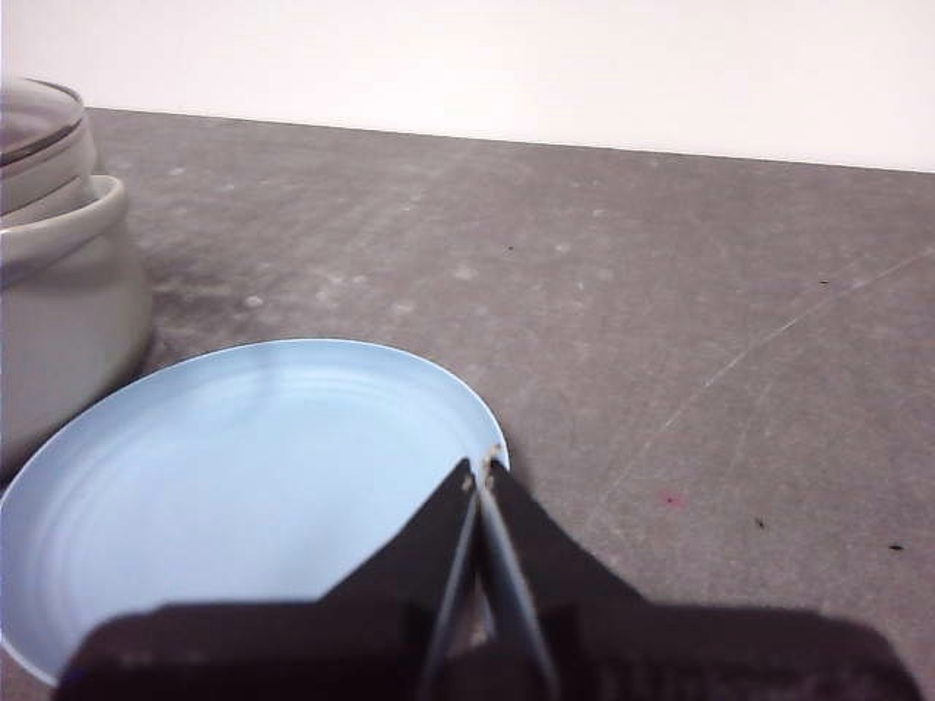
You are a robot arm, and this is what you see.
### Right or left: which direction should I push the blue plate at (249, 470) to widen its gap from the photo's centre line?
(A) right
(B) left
(B)

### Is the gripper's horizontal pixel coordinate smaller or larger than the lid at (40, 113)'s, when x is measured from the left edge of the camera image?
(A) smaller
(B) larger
(B)

